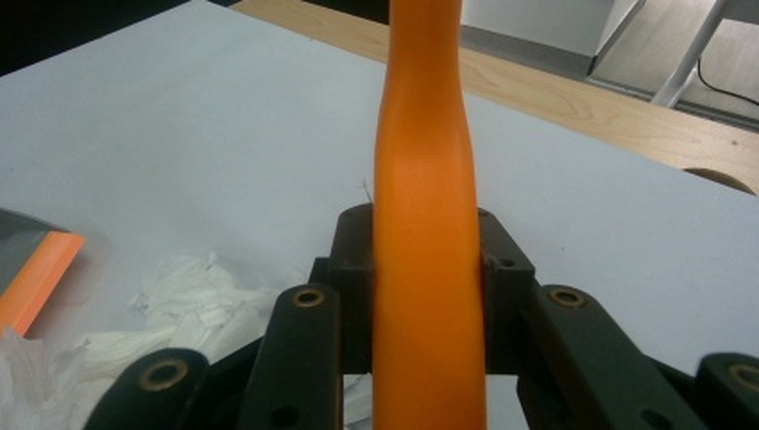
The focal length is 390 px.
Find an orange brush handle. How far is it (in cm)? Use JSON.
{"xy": [428, 361], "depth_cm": 7.2}
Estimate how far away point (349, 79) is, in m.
0.33
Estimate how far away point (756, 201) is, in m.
0.22
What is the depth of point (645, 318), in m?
0.18
